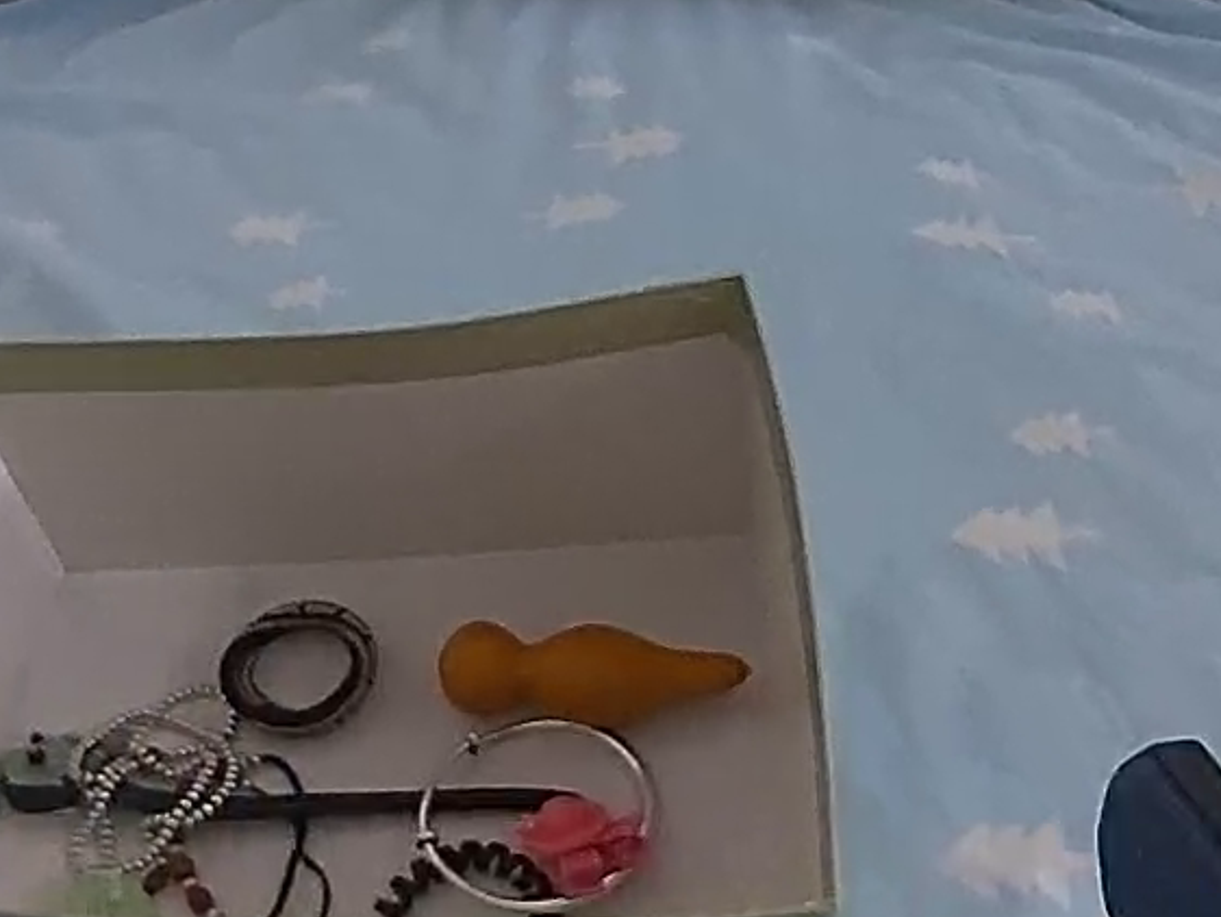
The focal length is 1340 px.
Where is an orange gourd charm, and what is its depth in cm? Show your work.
Position in the image: (594, 672)
Opposite edges: (439, 660), (731, 689)
Apparent size = √((731 - 439)² + (689 - 660)²) = 293 px
True size ≈ 8.3 cm
Distance from the camera = focal length · true size / apparent size = 1340 · 8.3 / 293 = 38.0 cm
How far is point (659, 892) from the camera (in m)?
0.331
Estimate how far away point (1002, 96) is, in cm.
58.2
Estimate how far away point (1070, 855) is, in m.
0.318
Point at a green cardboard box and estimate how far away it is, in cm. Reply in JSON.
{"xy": [61, 524], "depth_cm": 42.1}
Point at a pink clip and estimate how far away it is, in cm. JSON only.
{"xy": [594, 848], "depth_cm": 33.7}
